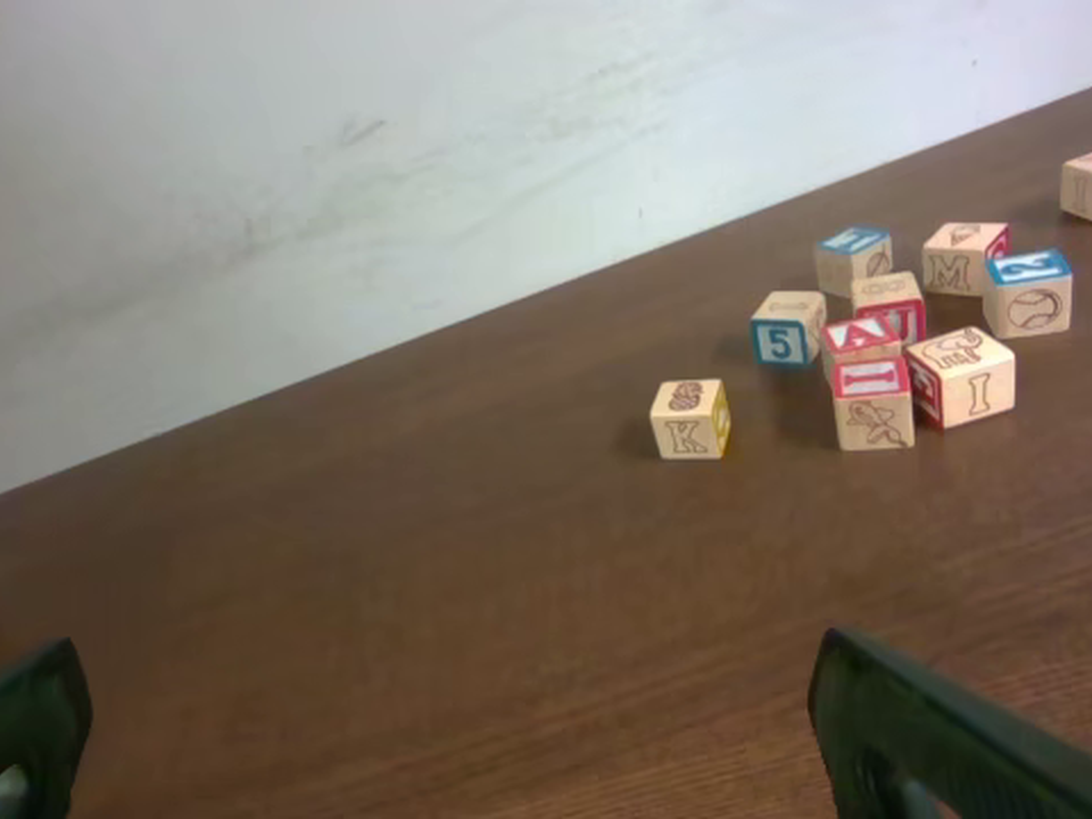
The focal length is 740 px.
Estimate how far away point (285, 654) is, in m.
0.363
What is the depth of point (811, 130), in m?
0.573
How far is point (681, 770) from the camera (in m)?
0.244
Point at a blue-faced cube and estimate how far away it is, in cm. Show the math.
Location: (1031, 280)
Opposite edges: (1029, 253), (1029, 335)
Apparent size = 335 - 253 = 82 px
Physical size ~ 4.0 cm
Depth = focal length * physical size / apparent size = 740 * 4.0 / 82 = 36.1 cm
